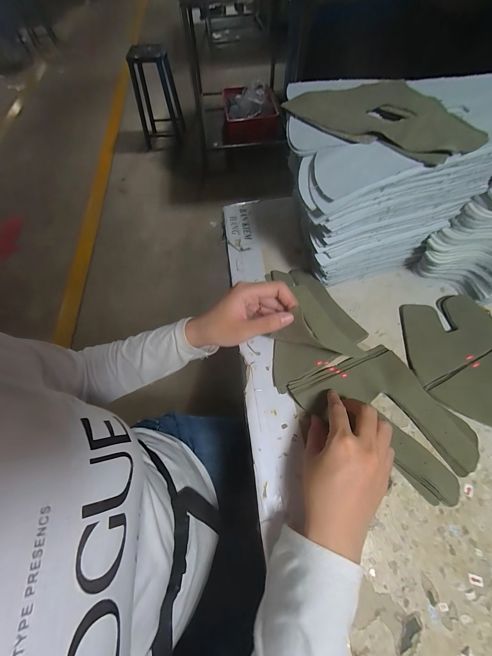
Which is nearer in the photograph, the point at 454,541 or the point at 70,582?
the point at 70,582

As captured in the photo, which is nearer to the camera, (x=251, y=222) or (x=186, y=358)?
(x=186, y=358)

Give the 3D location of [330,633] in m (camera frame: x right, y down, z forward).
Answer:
(0.060, 0.216, 0.182)

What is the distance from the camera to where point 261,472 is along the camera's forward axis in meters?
0.28

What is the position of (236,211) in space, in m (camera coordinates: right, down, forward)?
(-0.020, -0.220, 0.486)

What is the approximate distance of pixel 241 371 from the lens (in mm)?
342

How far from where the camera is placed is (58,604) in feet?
0.46

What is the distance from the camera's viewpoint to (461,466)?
0.922ft

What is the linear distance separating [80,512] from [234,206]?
0.49m

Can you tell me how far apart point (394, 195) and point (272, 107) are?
2315 mm

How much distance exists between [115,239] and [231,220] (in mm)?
1780

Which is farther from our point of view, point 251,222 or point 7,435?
point 251,222

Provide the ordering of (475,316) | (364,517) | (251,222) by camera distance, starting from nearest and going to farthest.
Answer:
(364,517) < (475,316) < (251,222)

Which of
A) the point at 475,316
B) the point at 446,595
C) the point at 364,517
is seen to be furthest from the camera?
the point at 475,316

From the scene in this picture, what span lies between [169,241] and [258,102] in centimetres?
133.9

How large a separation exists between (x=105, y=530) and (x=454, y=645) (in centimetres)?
30.7

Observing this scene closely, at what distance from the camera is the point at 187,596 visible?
0.30 metres

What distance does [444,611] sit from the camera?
0.23 m

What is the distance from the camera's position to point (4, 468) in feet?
0.47

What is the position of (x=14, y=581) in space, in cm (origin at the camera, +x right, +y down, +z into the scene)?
(-11.9, 12.9, 12.8)

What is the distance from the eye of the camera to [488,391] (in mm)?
316

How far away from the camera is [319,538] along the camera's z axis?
0.20 m

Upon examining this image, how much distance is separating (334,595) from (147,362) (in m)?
0.27
